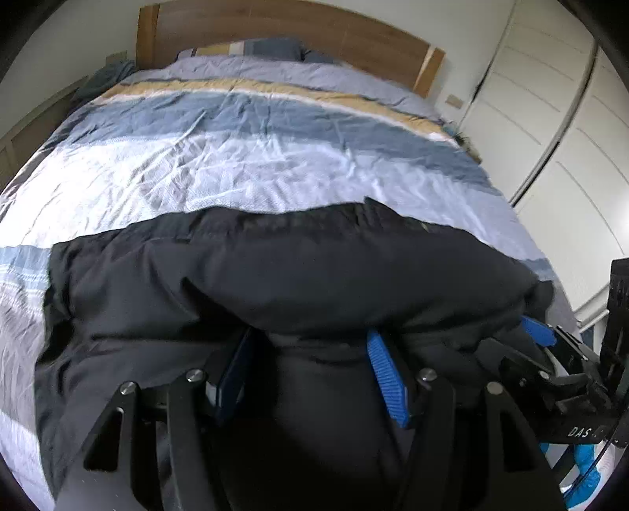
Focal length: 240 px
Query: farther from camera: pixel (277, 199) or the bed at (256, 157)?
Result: bed at (256, 157)
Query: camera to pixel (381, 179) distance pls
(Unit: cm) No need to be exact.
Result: 46
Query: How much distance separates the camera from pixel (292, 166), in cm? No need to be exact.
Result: 41
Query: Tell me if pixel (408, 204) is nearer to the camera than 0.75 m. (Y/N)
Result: Y
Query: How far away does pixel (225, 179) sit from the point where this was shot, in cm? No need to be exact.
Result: 35
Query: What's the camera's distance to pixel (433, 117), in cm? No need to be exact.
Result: 101
